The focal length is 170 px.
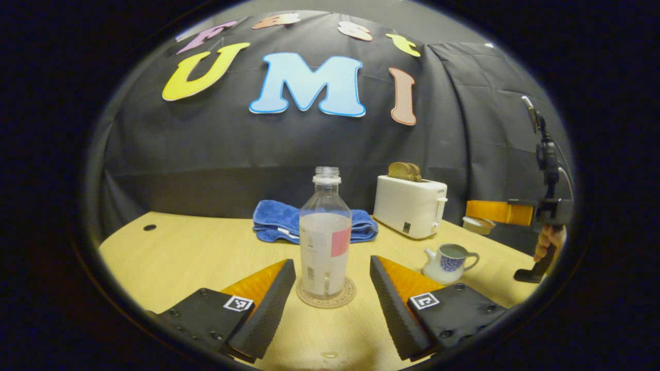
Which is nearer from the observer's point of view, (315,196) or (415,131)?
(315,196)

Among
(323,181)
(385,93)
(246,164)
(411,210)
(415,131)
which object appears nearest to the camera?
(323,181)

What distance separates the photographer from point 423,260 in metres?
0.28

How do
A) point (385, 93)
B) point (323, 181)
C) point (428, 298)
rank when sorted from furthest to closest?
point (385, 93) → point (323, 181) → point (428, 298)

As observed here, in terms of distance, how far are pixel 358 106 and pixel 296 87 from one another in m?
0.22

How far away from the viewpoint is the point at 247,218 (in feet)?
1.59

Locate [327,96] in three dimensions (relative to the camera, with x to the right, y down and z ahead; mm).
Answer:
(-7, -340, 456)

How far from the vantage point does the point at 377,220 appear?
530 millimetres

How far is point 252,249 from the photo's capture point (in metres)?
0.32

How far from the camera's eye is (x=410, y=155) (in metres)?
0.59

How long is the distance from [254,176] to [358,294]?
0.44 meters

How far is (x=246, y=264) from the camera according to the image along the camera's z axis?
26.1cm

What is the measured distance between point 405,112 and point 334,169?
59.3cm

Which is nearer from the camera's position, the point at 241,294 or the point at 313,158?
the point at 241,294

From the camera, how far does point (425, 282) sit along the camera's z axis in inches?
3.24

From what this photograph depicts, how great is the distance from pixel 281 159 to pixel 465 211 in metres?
0.85

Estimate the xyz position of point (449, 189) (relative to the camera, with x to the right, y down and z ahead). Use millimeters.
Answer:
(563, 2, 624)

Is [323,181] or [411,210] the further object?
[411,210]

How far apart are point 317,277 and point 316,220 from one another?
0.09m

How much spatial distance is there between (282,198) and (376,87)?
0.57 metres

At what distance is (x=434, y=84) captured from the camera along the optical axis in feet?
1.89

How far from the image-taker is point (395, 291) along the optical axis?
79mm

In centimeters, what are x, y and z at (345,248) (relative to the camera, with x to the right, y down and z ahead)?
(1.8, 7.7, 17.8)
